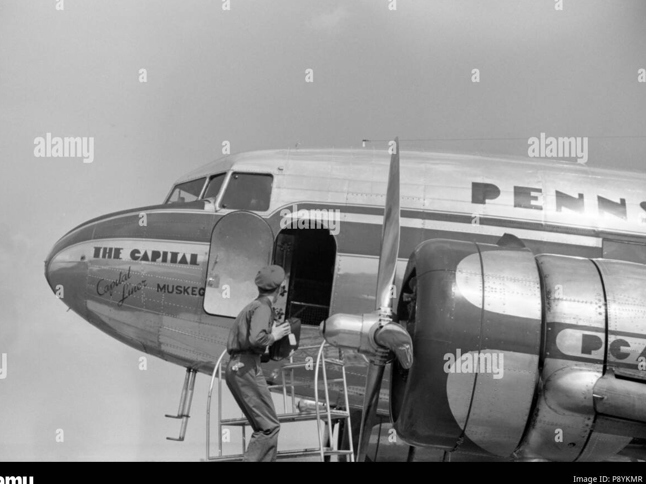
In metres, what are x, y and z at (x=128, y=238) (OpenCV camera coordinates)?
(-2.16, -0.04, 8.49)

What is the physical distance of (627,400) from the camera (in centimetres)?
479

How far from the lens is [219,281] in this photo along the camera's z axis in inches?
319

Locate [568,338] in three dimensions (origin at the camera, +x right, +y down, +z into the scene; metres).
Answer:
(1.59, 0.63, 5.01)

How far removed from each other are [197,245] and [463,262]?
12.7 ft

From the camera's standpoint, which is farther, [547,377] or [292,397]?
[292,397]

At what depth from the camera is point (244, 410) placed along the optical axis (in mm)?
5470

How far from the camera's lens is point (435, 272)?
17.0 ft

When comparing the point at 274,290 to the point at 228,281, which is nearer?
the point at 274,290

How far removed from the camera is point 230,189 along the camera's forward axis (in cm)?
876

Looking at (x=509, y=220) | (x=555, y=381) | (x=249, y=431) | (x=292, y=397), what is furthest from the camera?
(x=249, y=431)

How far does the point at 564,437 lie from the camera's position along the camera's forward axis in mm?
5041

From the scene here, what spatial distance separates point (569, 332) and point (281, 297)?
3.85 metres

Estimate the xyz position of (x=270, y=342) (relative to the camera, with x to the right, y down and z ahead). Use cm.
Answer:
(-37, 71, 542)

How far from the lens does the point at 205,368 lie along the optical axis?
8480 millimetres

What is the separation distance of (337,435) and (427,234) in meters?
2.37

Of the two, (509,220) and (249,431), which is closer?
(509,220)

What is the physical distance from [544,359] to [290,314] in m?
4.22

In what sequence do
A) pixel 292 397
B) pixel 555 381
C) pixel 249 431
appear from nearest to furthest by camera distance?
pixel 555 381, pixel 292 397, pixel 249 431

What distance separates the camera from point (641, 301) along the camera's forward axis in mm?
5121

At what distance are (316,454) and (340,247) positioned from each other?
118 inches

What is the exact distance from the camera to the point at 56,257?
8.82 m

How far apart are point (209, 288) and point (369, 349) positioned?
336 centimetres
